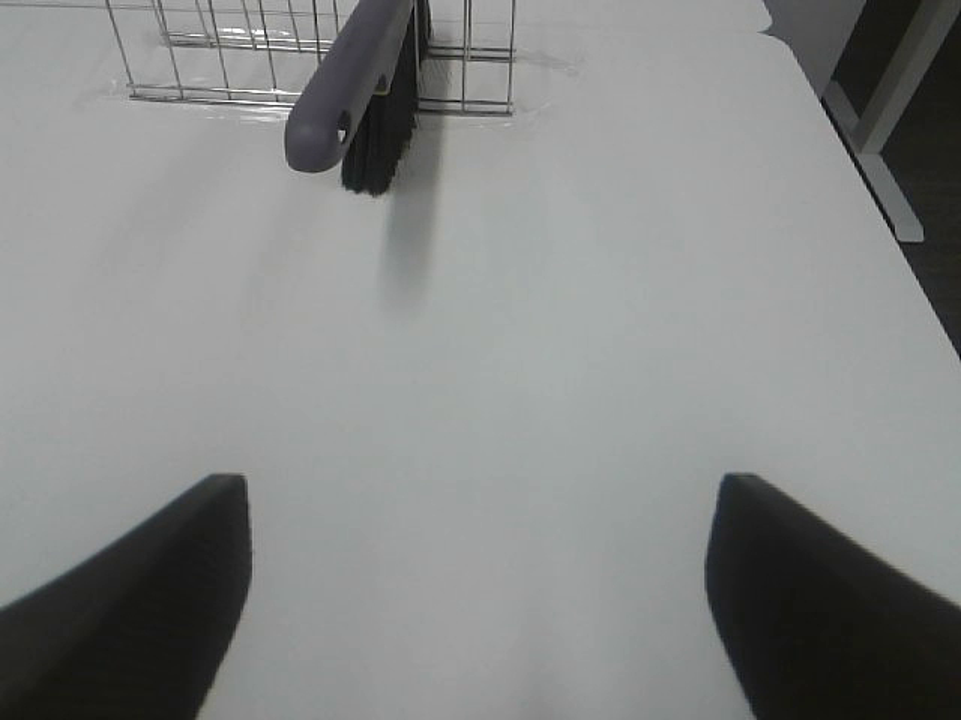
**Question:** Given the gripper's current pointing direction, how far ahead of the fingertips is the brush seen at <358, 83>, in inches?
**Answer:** Around 12.1 inches forward.

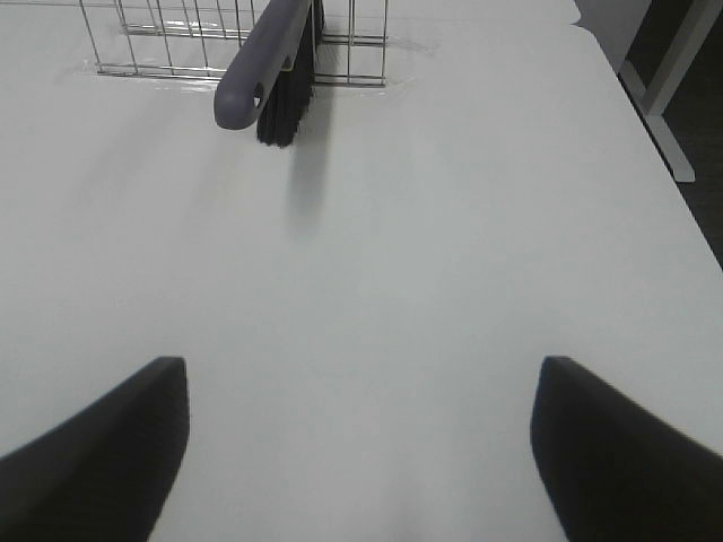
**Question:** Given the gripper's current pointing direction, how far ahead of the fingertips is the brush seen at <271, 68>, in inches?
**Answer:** Around 12.1 inches forward.

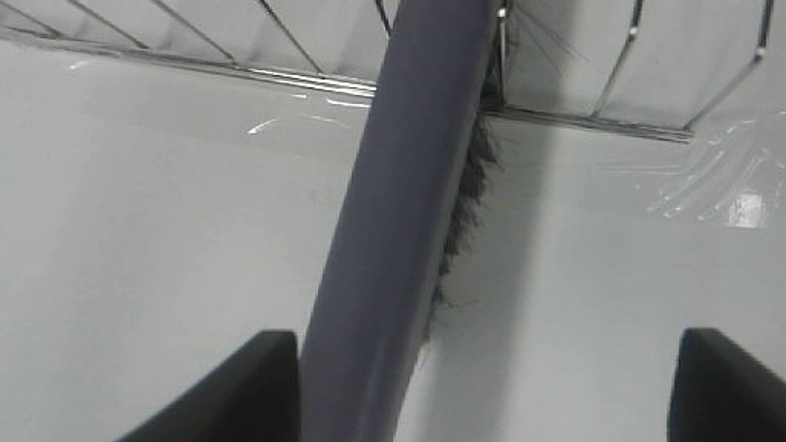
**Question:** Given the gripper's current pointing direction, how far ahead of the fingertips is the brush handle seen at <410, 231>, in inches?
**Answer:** Around 3.7 inches forward.

